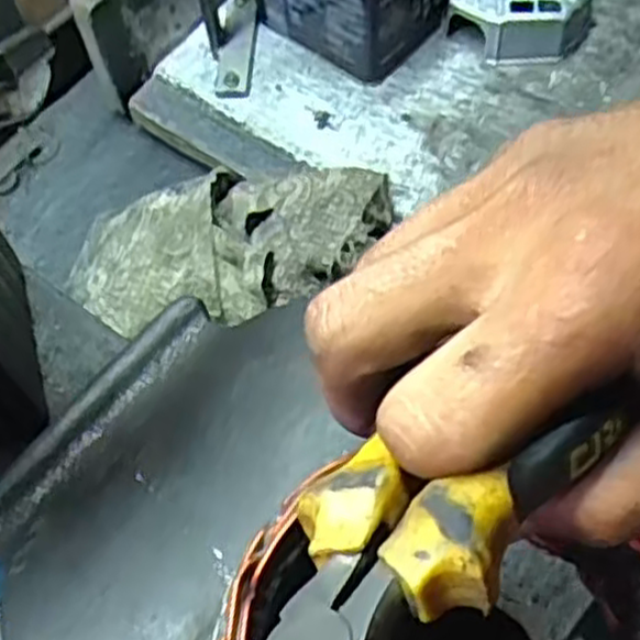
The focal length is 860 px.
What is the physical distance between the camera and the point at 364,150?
66.7 centimetres

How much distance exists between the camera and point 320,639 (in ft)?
0.49

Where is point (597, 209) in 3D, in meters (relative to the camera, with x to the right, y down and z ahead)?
(0.052, -0.020, 0.165)

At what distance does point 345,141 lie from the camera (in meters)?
0.67

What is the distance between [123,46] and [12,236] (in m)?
0.17

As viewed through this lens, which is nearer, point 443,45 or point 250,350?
point 250,350

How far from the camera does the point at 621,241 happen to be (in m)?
0.16

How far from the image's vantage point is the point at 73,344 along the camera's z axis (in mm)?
445

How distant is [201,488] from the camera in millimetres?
285

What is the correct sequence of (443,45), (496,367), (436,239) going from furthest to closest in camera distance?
(443,45) → (436,239) → (496,367)

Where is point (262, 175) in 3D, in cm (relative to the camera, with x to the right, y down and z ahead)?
(-4.3, -10.4, 67.0)

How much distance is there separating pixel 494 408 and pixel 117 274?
1.451ft

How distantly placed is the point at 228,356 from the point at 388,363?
0.535ft

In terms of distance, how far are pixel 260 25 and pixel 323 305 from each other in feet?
1.94

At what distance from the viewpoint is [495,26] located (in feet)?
2.25

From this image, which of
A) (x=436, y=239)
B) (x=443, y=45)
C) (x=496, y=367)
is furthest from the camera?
(x=443, y=45)

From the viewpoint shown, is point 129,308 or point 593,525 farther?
point 129,308

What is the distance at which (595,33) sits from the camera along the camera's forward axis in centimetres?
71.3

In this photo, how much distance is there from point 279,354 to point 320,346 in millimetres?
129

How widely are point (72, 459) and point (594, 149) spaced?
0.27m

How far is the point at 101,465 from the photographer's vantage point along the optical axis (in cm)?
34.3

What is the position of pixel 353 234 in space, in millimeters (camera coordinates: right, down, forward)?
(22, -52, 566)

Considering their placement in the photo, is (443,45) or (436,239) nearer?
(436,239)
